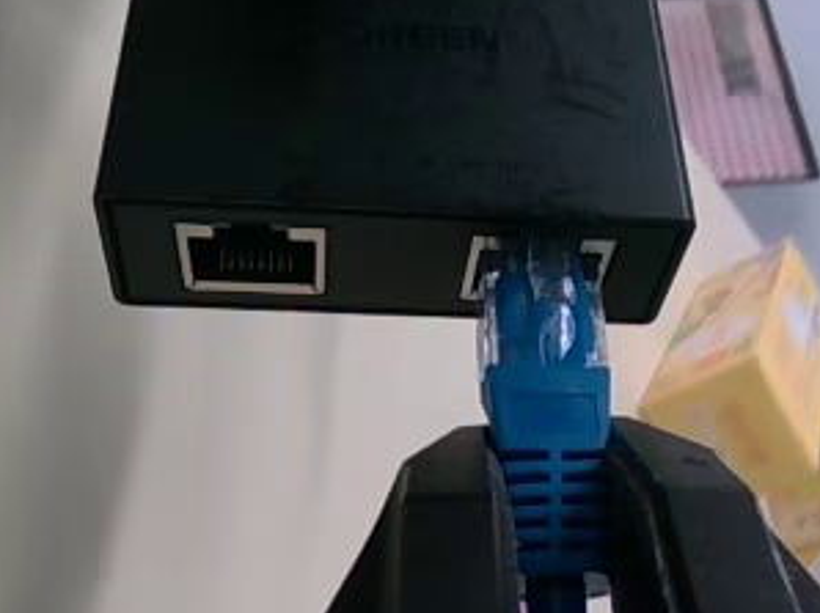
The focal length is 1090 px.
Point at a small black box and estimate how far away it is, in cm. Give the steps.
Pixel: (331, 133)
Opposite edges: (117, 91), (673, 112)
Size in the image = √((673 − 117)² + (112 − 91)²) = 556 px
Physical size ≈ 6.3 cm
Depth = focal length × physical size ÷ size in the image = 1090 × 6.3 ÷ 556 = 12.4 cm
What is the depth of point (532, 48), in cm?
12.6
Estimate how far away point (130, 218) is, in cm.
11.3
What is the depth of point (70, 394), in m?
0.225
